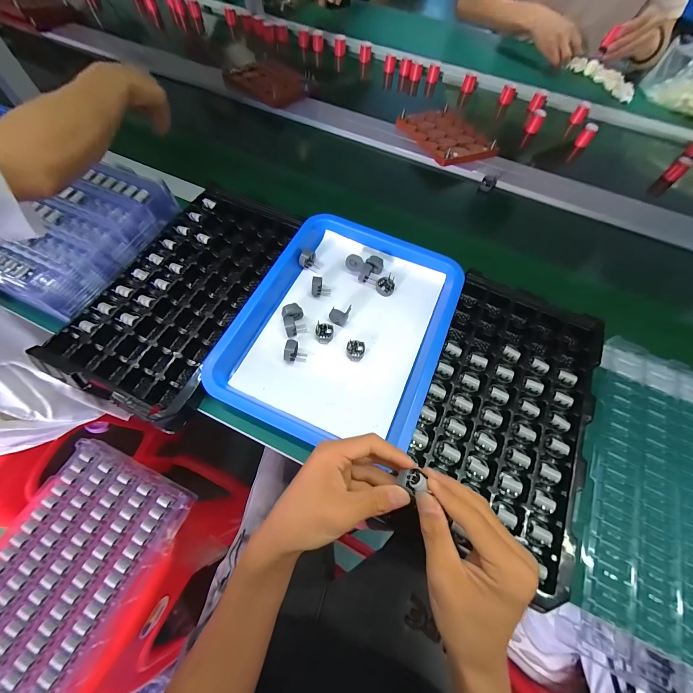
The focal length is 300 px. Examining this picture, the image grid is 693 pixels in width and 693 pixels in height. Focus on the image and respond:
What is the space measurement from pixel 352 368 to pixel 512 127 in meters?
1.008

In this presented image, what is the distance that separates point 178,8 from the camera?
91.8 cm

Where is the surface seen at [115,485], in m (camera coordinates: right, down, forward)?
(-0.399, 0.240, 0.511)

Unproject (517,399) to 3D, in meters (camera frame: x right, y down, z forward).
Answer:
(0.213, 0.067, 0.370)

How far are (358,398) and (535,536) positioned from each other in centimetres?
23.7

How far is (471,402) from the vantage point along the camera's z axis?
1.229 ft

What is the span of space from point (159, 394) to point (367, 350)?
27.0cm

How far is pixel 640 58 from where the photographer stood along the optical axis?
703 mm

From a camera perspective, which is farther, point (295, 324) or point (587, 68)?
point (587, 68)

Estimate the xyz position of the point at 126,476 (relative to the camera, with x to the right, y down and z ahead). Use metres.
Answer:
(-0.386, 0.228, 0.521)

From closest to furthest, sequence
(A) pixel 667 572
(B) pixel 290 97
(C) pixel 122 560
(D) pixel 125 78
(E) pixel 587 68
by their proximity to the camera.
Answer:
(A) pixel 667 572, (D) pixel 125 78, (C) pixel 122 560, (B) pixel 290 97, (E) pixel 587 68

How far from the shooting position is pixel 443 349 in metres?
0.399

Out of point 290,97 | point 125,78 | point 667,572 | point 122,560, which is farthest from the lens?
point 290,97

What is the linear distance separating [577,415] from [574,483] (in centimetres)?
8.3

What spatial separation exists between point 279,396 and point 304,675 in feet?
0.995

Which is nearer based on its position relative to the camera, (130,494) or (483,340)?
(483,340)

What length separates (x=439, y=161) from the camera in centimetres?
60.1

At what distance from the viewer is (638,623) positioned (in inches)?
11.45

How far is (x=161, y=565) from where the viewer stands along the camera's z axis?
1.632 ft

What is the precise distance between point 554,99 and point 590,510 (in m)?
0.946

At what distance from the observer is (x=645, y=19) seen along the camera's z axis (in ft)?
2.036

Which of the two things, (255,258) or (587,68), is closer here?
(255,258)

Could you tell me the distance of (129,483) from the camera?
1.687 feet
